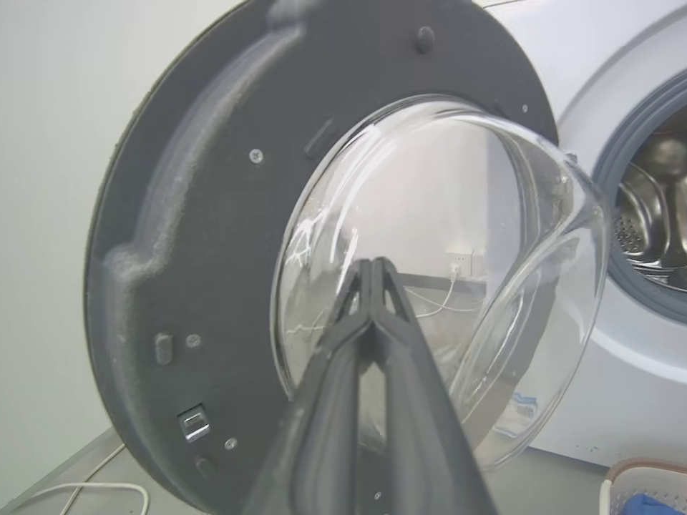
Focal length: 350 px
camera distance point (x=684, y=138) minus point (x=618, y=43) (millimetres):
267
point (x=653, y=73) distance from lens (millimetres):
349
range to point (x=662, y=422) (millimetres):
469
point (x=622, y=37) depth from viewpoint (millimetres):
338
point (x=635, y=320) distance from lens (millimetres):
456
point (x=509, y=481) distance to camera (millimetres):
597
